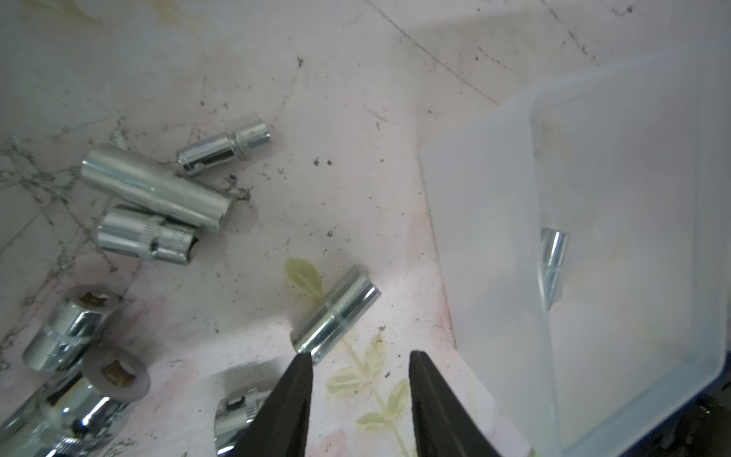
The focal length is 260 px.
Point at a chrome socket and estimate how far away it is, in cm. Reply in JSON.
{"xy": [217, 149], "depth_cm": 10.6}
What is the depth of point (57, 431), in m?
0.085
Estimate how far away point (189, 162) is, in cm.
10.3
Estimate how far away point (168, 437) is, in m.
0.123
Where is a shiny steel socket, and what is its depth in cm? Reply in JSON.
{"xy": [354, 294], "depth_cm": 12.7}
